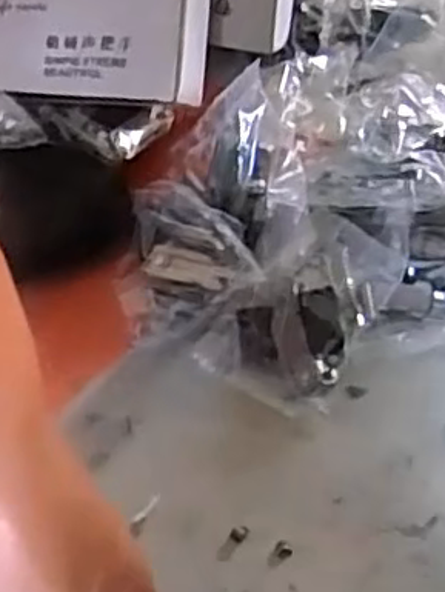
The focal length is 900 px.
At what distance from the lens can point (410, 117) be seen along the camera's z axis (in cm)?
49.6

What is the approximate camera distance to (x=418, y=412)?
460 millimetres

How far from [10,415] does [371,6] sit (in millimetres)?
406

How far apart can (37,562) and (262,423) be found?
0.724 feet

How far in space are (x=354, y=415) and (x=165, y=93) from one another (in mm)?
199

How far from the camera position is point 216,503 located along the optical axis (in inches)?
17.82

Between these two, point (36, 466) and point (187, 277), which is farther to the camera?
point (187, 277)

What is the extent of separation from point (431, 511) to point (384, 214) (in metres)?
0.153

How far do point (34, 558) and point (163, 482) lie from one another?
0.676ft

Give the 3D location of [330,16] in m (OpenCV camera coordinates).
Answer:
(0.068, -0.178, 0.556)

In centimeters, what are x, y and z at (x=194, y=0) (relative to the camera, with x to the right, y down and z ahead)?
(-1.5, -16.1, 48.2)

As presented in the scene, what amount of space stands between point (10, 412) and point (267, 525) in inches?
8.74

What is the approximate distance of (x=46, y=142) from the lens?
0.506 meters

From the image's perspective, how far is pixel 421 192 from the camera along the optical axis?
47.6 cm

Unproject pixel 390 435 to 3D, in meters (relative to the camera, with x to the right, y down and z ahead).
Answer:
(0.085, 0.071, 0.458)

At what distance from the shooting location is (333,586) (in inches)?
17.00

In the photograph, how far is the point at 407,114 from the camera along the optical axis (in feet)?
1.627

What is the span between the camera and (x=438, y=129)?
0.495 meters

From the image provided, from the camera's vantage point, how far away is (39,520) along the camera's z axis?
0.258 meters

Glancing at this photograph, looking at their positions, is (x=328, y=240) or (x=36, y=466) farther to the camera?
(x=328, y=240)
